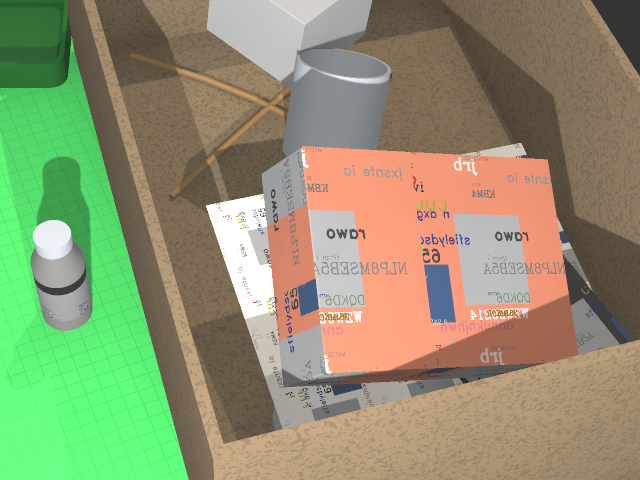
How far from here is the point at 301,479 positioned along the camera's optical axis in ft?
2.626

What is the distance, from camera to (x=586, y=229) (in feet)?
3.581

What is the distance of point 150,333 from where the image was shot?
1043 millimetres

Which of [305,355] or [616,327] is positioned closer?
[305,355]

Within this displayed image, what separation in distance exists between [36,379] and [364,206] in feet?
1.143

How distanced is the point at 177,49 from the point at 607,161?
471mm

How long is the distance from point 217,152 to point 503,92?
287 millimetres

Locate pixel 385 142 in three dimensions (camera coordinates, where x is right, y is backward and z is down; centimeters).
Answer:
(6.4, -119.7, -9.5)

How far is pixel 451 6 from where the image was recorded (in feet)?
4.255

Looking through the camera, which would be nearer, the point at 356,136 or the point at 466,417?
the point at 466,417

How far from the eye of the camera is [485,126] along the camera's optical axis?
121.6 cm

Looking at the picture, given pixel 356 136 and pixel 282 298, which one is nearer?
pixel 282 298

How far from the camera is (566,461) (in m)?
0.912

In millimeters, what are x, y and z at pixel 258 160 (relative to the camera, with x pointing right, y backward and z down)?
(-59, -1176, -76)

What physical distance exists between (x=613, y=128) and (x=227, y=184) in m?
0.362

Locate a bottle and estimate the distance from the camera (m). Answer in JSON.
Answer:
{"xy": [60, 277], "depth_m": 0.993}

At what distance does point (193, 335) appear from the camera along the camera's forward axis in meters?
1.052

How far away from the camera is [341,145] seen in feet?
3.323
